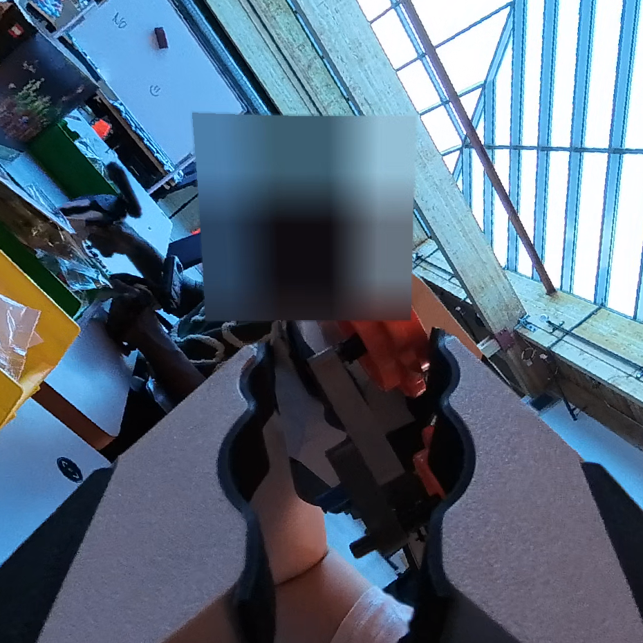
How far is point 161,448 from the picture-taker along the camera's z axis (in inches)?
3.78

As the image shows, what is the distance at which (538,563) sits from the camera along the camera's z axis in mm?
70

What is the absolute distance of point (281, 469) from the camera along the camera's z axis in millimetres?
328

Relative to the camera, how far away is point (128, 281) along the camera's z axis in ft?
3.605

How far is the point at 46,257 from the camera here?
0.828m

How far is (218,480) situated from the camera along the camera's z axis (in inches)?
3.46
